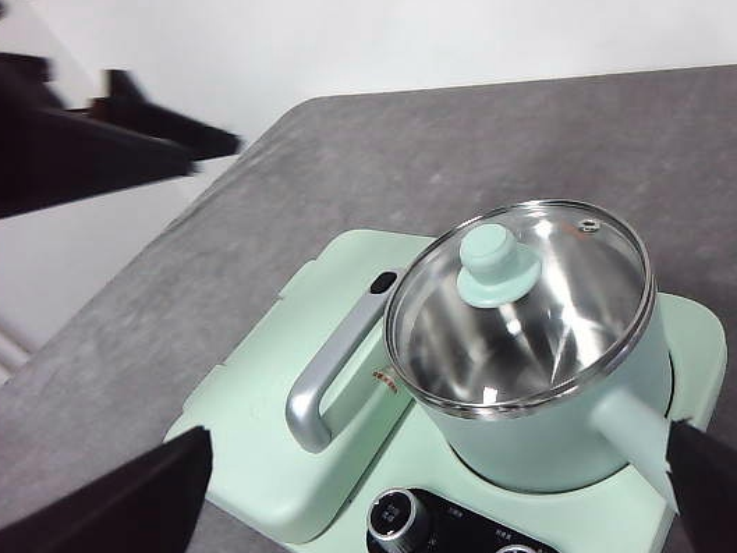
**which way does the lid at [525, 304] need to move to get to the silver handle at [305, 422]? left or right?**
Left.

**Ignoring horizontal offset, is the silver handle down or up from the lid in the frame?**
Down.

